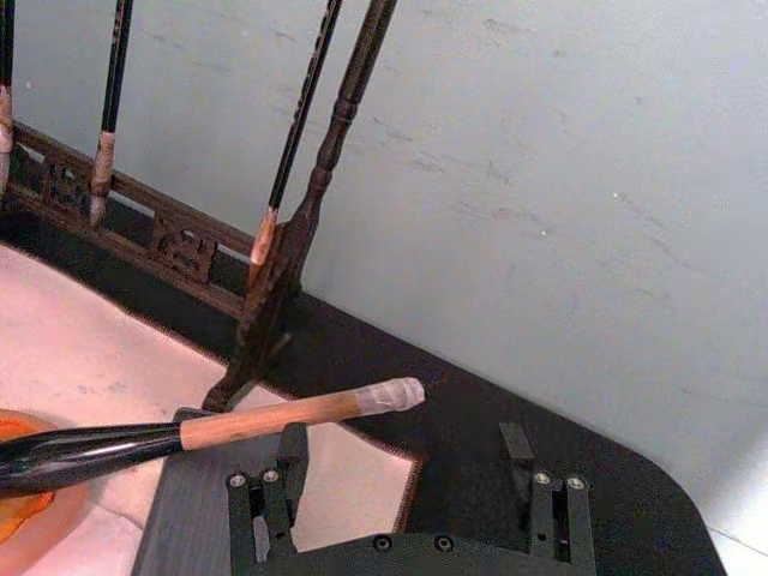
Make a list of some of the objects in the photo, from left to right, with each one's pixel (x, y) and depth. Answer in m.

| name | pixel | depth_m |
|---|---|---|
| orange bowl | [43, 529] | 0.203 |
| large black calligraphy brush | [54, 460] | 0.201 |
| white felt mat | [70, 355] | 0.304 |
| dark wooden brush stand | [180, 245] | 0.318 |
| dark gray block | [186, 533] | 0.227 |

